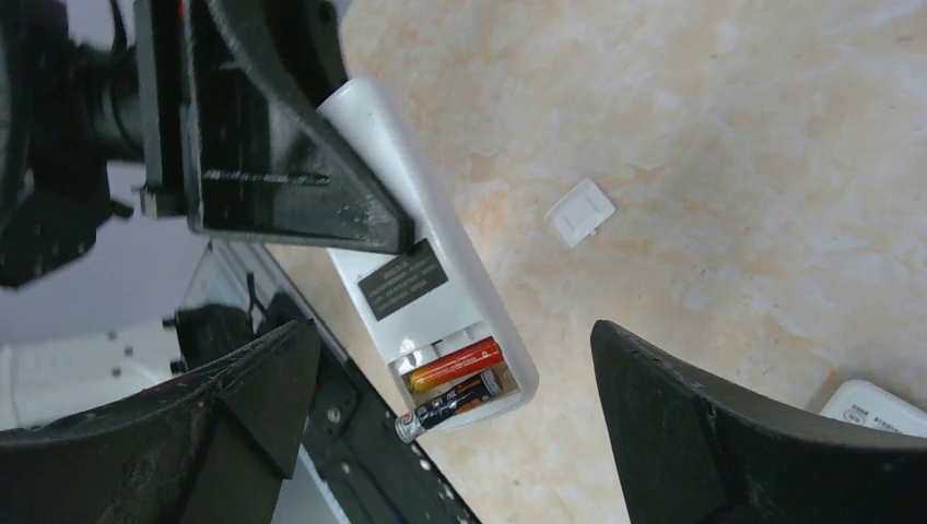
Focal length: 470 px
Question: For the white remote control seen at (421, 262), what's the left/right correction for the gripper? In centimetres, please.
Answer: Left: 1.1 centimetres.

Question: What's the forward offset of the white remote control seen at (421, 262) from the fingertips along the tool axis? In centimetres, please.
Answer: 2.8 centimetres.

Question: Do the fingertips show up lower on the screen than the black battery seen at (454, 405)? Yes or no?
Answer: No.

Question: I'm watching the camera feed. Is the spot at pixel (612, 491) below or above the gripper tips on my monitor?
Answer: Below.

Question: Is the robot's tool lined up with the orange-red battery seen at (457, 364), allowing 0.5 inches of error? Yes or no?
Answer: No.

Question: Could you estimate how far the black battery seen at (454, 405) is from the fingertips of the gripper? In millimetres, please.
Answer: 38 millimetres.

